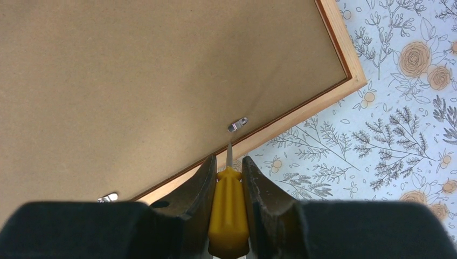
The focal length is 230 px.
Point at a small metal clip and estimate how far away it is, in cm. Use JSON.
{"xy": [235, 126], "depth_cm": 24.9}
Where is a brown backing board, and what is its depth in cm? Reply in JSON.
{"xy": [132, 76], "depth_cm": 22.7}
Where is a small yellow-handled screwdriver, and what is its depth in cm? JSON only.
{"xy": [229, 230], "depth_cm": 8.3}
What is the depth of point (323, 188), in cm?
28.1
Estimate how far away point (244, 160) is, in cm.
13.0
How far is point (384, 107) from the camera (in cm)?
27.0
